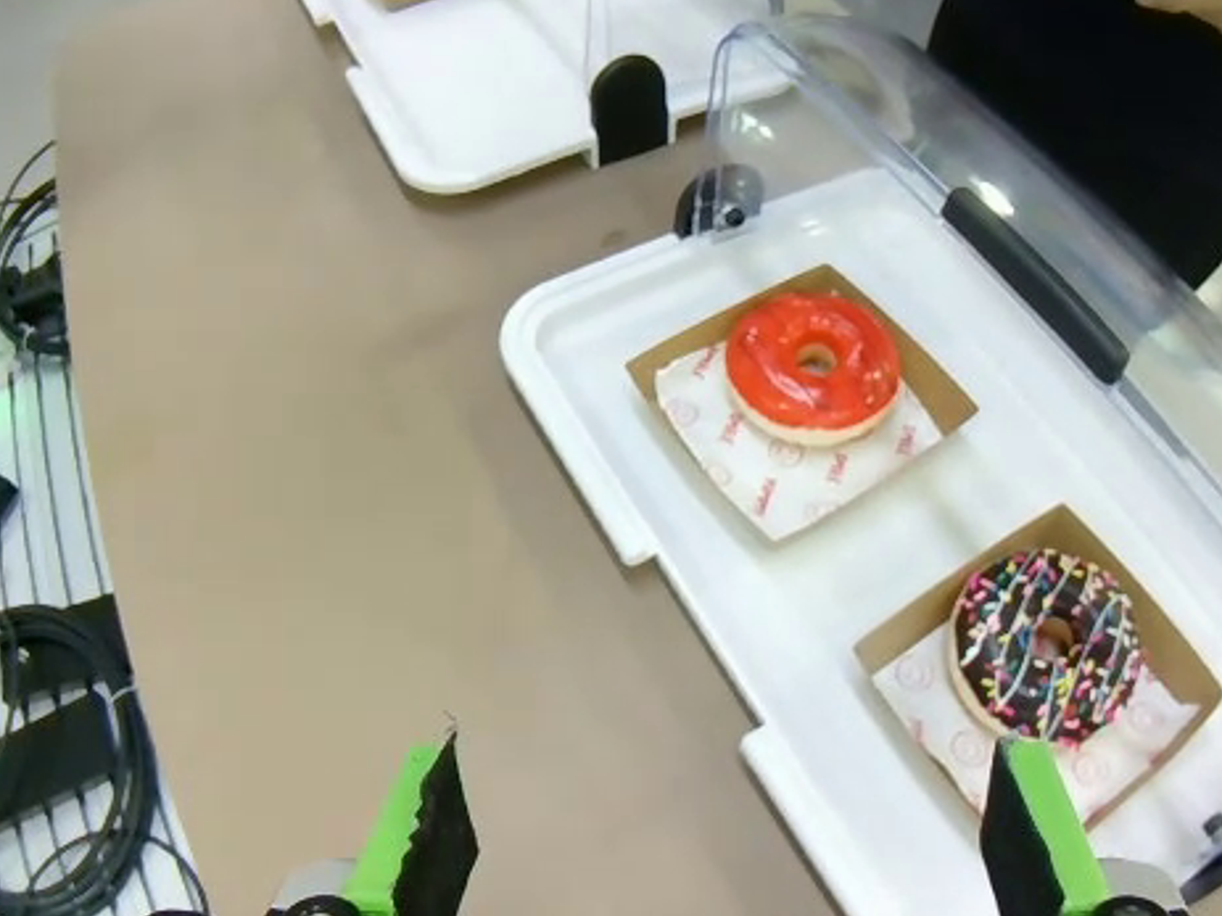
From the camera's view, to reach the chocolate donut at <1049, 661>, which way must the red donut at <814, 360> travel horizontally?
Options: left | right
right
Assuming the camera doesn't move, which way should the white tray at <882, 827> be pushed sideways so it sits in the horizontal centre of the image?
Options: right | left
left
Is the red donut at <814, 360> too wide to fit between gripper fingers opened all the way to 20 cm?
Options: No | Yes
No
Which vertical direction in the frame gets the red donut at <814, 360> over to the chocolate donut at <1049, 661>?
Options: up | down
down
